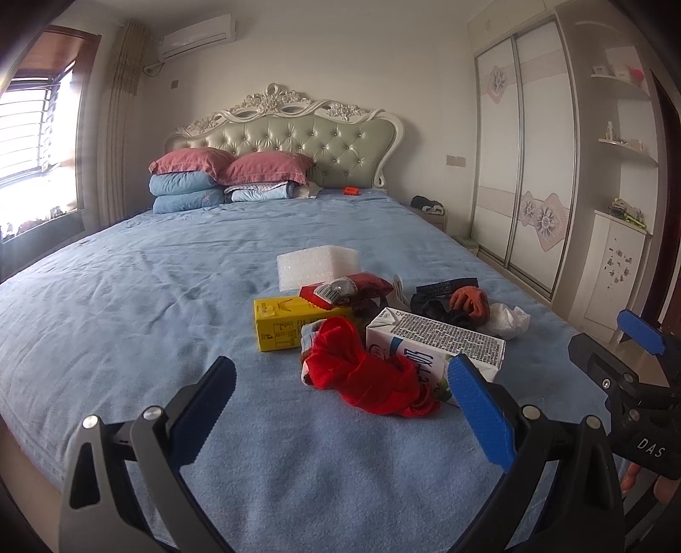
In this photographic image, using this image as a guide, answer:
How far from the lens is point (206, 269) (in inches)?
18.92

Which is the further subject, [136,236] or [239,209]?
[239,209]

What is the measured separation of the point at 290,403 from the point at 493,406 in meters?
0.162

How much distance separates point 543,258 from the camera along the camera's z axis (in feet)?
4.256

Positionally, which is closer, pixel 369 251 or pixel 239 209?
pixel 369 251

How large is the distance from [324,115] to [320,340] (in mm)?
2100

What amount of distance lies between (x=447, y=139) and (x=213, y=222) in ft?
6.607

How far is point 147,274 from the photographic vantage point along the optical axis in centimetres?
44.5

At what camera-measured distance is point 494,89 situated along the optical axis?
4.671 ft

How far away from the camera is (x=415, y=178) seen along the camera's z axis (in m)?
2.058

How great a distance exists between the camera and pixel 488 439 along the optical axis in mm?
66

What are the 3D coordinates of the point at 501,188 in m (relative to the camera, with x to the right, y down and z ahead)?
(1.244, -0.757, 1.680)

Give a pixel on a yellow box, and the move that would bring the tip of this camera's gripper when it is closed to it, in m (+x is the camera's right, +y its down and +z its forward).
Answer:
(290, 323), offset (-0.050, 0.002, 0.116)

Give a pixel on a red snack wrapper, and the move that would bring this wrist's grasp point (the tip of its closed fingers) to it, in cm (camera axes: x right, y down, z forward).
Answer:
(345, 292), offset (0.3, -2.8, 12.2)

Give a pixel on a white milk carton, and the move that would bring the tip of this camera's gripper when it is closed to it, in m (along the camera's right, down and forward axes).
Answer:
(434, 345), offset (0.067, 0.009, 0.048)

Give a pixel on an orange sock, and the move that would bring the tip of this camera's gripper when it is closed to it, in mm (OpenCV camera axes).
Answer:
(470, 300), offset (141, -18, 132)

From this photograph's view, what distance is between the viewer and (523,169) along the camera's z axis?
138.8 cm

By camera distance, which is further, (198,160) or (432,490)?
(198,160)

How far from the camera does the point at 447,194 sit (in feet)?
6.951

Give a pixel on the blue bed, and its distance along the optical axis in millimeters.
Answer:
(128, 306), 320 millimeters

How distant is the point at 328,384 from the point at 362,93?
2287 millimetres

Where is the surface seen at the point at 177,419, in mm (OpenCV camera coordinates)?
(-51, 41, 61)

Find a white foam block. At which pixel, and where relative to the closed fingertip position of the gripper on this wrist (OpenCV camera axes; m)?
(317,266), offset (-0.028, -0.056, 0.168)
